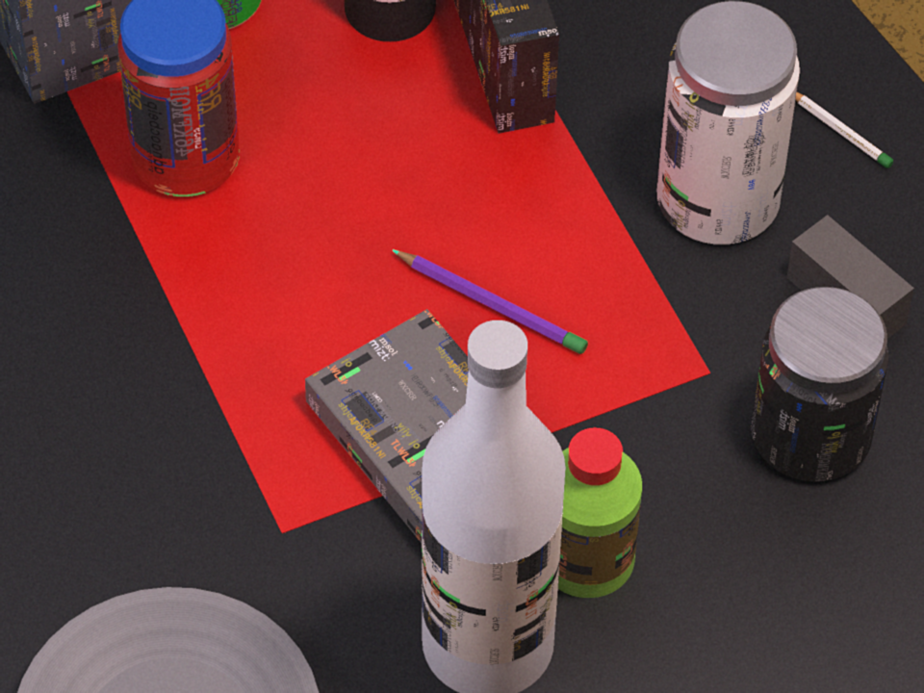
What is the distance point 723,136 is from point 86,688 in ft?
1.631

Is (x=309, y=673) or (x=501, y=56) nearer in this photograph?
(x=309, y=673)

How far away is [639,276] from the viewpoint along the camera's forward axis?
2080mm

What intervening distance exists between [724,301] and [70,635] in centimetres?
45.9

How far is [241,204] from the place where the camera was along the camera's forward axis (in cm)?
210.8

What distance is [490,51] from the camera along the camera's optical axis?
2.109 m

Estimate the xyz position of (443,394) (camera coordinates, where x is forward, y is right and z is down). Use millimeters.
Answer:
(1998, -11, 28)

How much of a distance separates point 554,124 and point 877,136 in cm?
20.6

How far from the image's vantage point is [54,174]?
2.121 metres

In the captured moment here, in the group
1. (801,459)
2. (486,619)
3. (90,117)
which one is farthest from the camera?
(90,117)

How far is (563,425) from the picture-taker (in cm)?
201.7

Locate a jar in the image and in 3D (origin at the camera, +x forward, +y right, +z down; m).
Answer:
[820, 384], at (1.911, 0.204, 0.022)

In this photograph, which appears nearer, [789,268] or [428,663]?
[428,663]

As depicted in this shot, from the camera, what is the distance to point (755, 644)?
1.934 meters

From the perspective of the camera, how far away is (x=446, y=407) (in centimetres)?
199.2

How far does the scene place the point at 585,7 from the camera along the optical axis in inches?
86.76

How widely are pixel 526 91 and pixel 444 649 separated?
0.405 m

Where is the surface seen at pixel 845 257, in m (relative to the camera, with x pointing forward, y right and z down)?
(2.044, 0.234, -0.054)
